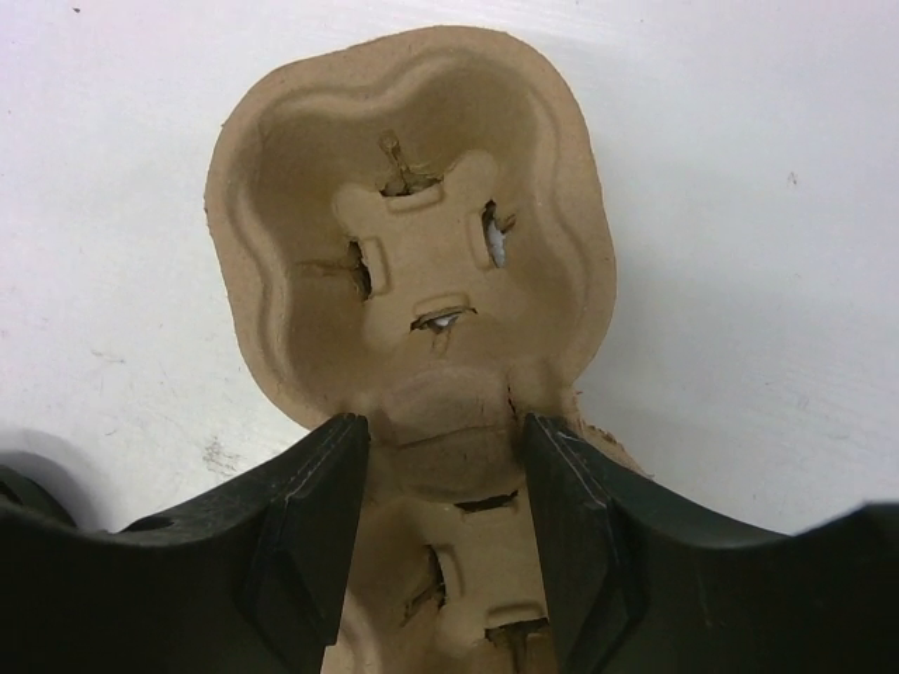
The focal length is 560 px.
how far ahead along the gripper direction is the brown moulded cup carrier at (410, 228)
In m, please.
0.048 meters
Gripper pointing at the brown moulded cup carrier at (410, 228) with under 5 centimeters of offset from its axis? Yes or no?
Yes
